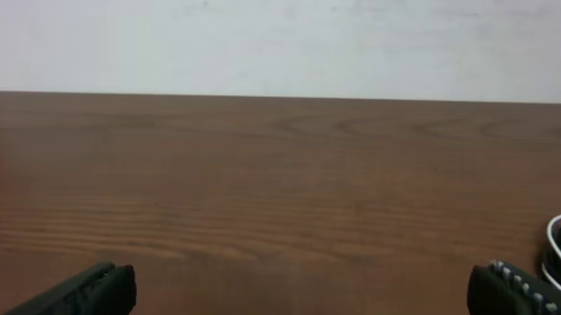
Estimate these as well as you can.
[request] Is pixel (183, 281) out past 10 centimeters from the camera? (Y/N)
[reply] Y
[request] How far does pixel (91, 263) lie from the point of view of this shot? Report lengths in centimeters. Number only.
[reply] 33
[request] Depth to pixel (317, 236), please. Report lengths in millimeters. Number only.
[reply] 347
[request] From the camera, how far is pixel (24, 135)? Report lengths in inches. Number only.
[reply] 21
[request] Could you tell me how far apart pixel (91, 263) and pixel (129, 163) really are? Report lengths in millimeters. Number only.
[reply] 155
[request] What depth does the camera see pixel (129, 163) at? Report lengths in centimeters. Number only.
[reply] 46
